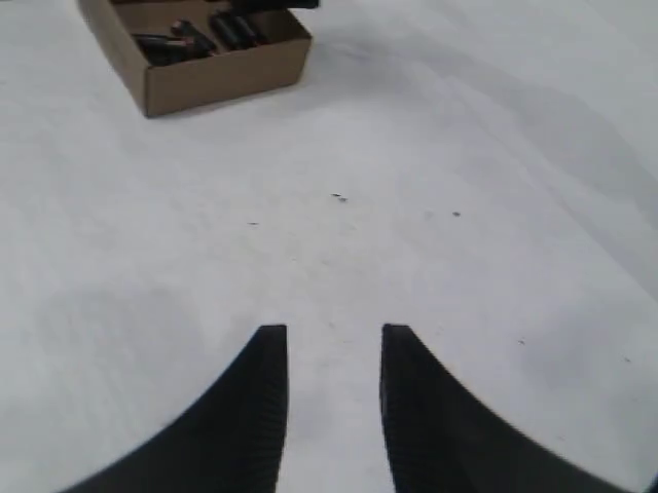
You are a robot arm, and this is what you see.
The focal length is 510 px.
Along the viewing direction, how far away is the white bench cover seen at (463, 154) in mm? Tell me briefly.
Answer:
From the lens, the white bench cover seen at (463, 154) is about 498 millimetres away.
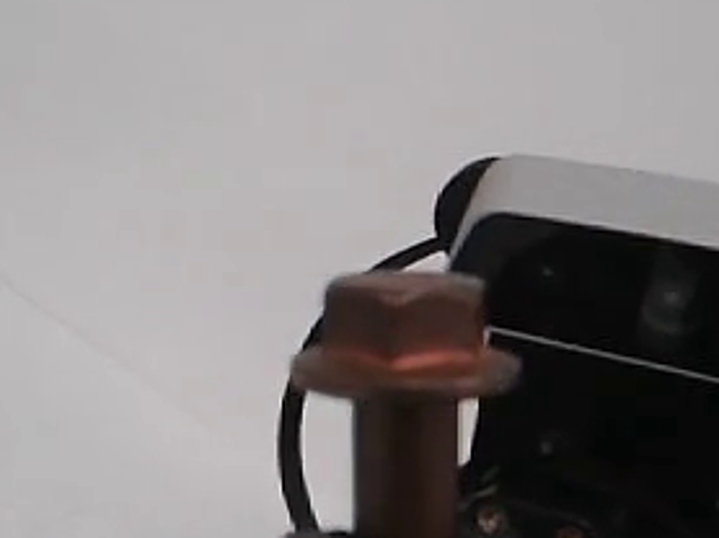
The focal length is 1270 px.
Along the viewing direction, how far away is point (115, 58) in mm? Tell me briefly.
Answer:
From the lens, point (115, 58) is about 749 millimetres away.
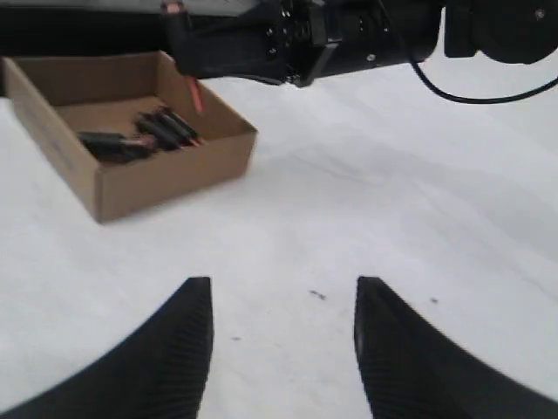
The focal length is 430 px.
Along the viewing direction, how far away is point (425, 63) in mm? Tell me briefly.
Answer:
From the lens, point (425, 63) is about 770 millimetres away.
